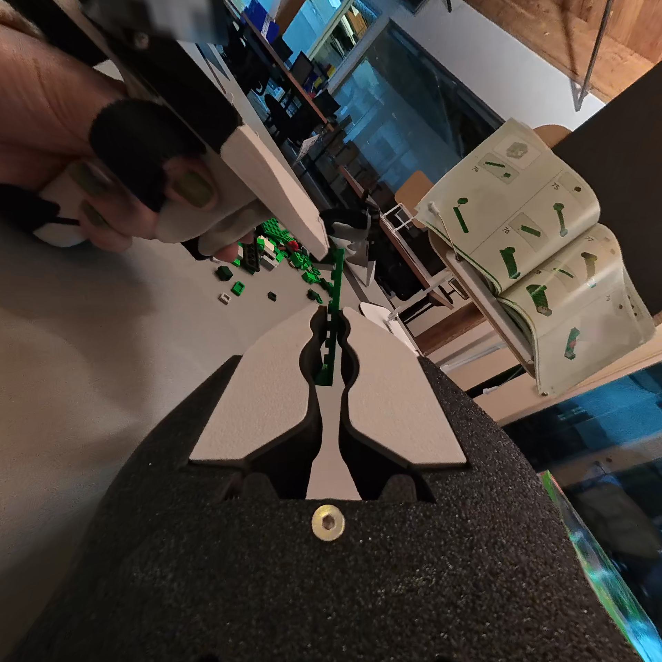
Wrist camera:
- Estimate the distance between the camera and the spot at (464, 360). Reply in plain English.
- It's about 0.492 meters away.
- How much is the distance from the spot at (249, 138) to the spot at (138, 168)? Reply in plain English.
- It comes to 0.042 meters.
- Tell me the distance from the viewpoint to the spot at (346, 419). Reply in plain English.
- I'd say 0.073 meters.
